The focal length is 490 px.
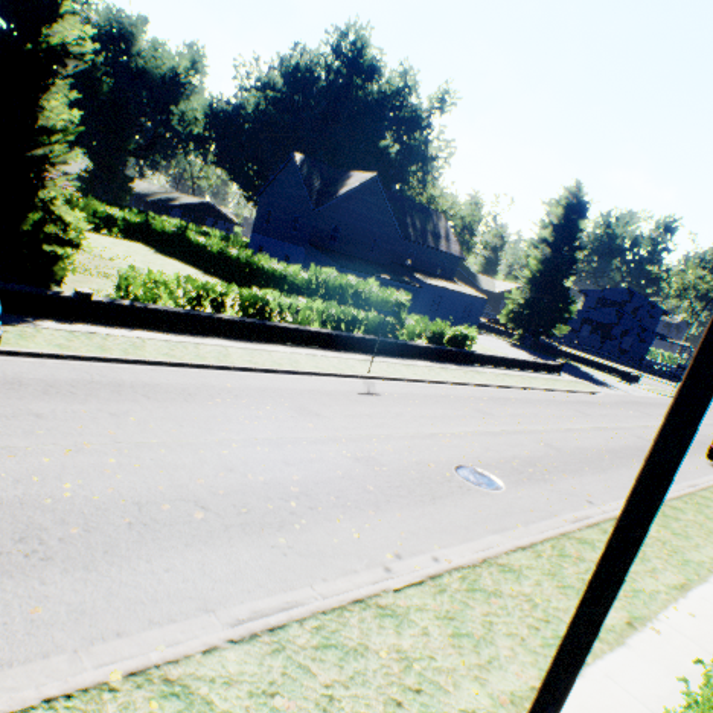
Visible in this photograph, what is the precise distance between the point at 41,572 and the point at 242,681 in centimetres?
252

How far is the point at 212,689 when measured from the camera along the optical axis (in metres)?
4.21

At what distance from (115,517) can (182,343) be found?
9271mm

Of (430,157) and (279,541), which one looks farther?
(430,157)

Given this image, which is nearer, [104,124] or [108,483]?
[108,483]

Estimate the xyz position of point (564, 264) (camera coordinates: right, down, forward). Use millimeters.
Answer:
(19684, -8726, 48123)

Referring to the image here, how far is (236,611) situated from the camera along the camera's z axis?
532 cm

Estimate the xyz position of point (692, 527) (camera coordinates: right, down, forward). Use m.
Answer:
(7.98, 4.12, 12.03)

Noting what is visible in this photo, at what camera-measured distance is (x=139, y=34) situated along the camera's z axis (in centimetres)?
6623

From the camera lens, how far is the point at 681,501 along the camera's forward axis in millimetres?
13813

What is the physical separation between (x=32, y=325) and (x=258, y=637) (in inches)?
445

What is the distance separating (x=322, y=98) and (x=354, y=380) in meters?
52.5

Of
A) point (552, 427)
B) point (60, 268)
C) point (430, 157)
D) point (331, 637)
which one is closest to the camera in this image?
point (331, 637)

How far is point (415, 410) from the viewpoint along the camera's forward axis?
15426mm

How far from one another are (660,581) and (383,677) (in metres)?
6.45

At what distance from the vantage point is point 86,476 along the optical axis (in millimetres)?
6891

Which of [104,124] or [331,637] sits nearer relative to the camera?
[331,637]

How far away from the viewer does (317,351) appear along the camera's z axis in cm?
1945

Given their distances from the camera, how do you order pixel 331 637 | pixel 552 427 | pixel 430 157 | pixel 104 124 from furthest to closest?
pixel 104 124, pixel 430 157, pixel 552 427, pixel 331 637

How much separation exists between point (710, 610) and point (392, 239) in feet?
139

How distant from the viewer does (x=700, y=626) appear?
776 cm

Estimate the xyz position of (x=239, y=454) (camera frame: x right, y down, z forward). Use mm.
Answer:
(-2213, 1855, 8990)

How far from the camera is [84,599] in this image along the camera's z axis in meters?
4.83
